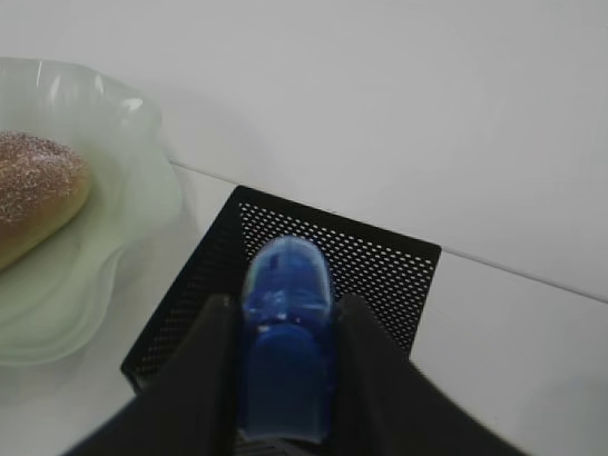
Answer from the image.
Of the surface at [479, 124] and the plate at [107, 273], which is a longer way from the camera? the surface at [479, 124]
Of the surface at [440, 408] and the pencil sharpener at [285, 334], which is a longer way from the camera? the pencil sharpener at [285, 334]
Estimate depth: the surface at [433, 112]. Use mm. ~370 millimetres
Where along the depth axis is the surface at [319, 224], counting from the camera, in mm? ~183 millimetres
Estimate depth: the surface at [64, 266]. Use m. ~0.299 metres
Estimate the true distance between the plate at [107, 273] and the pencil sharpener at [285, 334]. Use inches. ~6.4 inches
